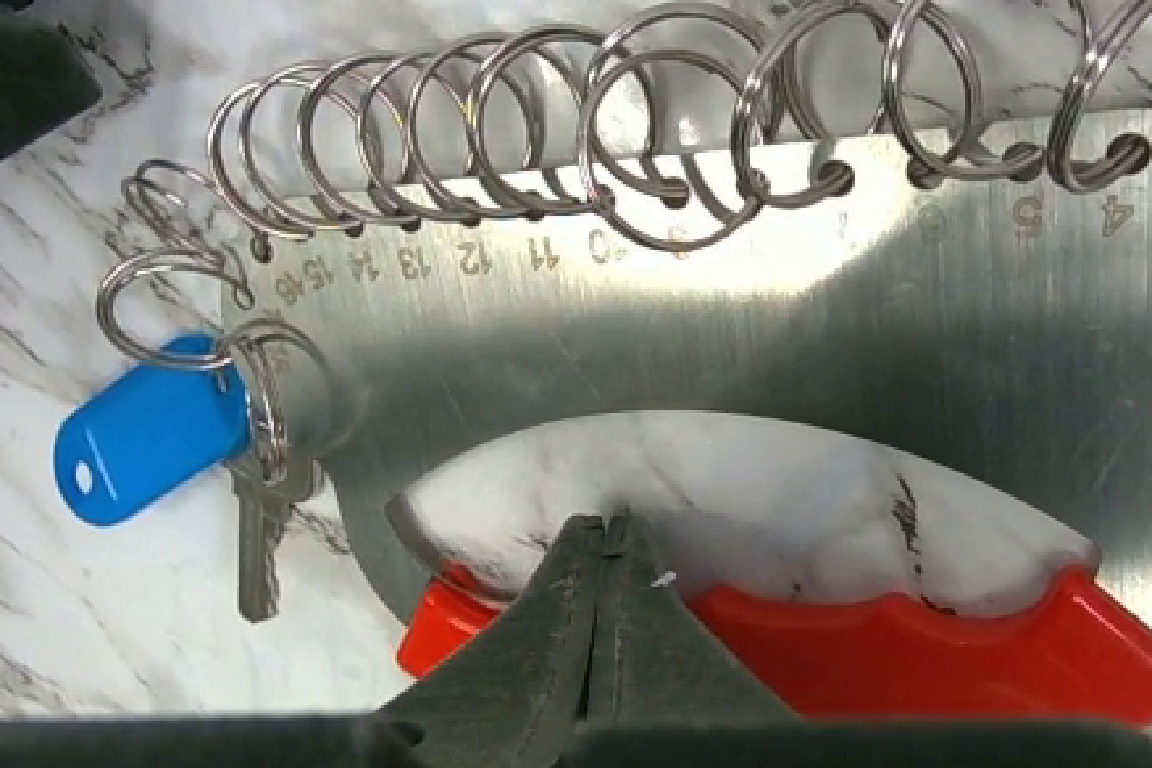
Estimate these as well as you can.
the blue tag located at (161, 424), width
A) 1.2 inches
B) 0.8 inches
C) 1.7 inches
B
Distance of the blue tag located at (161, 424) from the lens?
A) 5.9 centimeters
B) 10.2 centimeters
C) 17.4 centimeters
C
